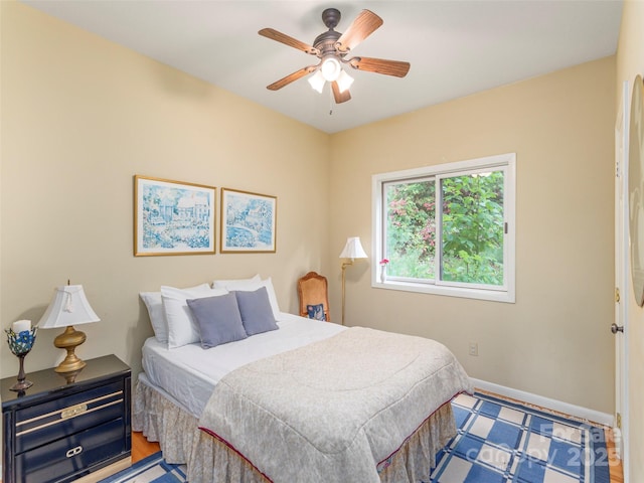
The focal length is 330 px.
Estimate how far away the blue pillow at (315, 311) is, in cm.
377.4
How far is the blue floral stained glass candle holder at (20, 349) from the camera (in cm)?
177.7
